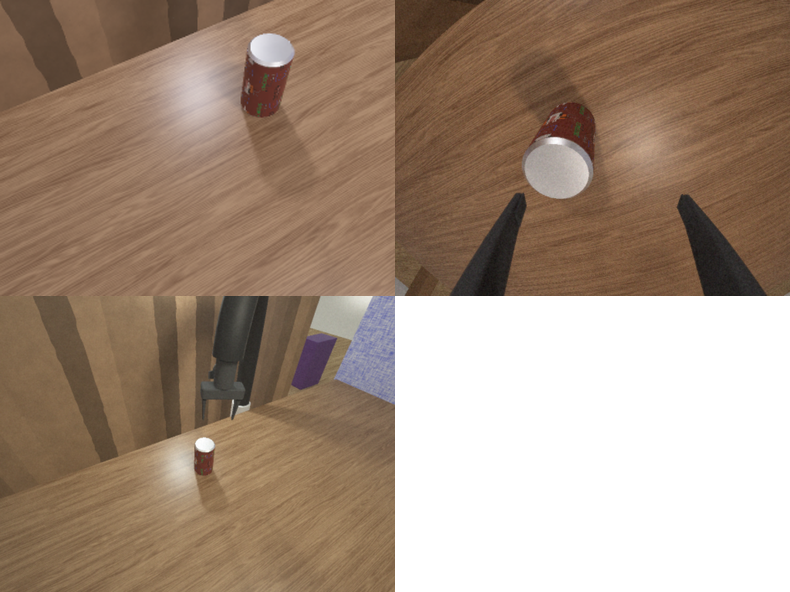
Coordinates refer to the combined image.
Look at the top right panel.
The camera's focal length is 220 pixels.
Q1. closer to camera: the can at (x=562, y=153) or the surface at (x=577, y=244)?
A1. Pretty sure it's the can at (x=562, y=153).

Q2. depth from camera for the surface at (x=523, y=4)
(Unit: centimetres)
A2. I'd estimate 23.0 cm.

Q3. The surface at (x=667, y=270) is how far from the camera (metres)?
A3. Its depth is about 0.459 m.

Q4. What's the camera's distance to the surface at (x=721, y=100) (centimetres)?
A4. It's roughly 27.8 cm from the lens.

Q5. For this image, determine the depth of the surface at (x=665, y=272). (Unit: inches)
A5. Estimated at 18.3 in.

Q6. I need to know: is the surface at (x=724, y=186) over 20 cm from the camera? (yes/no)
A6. Yes.

